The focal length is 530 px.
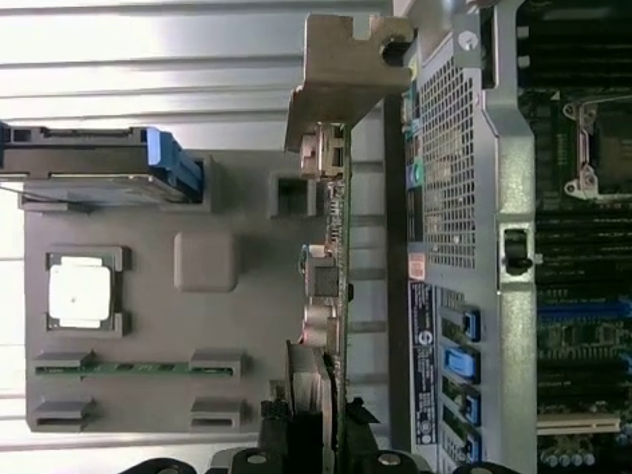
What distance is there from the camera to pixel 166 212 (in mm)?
375

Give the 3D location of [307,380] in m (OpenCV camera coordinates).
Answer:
(-0.002, 0.039, 0.143)

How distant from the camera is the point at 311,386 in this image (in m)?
0.142

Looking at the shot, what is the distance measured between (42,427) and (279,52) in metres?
0.317

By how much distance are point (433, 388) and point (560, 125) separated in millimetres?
210

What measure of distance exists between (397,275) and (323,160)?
0.838ft

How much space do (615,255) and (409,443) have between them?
0.202 meters

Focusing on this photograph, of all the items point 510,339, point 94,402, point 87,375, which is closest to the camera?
point 510,339

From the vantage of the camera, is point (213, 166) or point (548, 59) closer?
point (213, 166)

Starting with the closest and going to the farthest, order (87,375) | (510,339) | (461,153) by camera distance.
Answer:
(510,339), (461,153), (87,375)

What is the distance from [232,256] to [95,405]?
0.692 ft

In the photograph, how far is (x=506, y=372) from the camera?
0.755 feet

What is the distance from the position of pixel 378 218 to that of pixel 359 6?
0.158m

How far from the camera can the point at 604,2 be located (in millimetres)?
370

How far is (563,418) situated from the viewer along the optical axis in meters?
0.379

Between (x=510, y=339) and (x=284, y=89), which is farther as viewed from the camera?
(x=284, y=89)

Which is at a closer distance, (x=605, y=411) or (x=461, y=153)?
(x=461, y=153)

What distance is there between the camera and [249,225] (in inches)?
15.20

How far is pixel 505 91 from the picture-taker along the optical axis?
24.7 cm

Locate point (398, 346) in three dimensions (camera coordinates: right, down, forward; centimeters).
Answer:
(5.9, 7.9, 38.3)

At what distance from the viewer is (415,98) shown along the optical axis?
354 mm

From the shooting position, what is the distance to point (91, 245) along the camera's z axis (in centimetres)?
36.8

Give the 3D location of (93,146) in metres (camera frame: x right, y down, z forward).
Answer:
(-0.099, -0.040, 0.231)
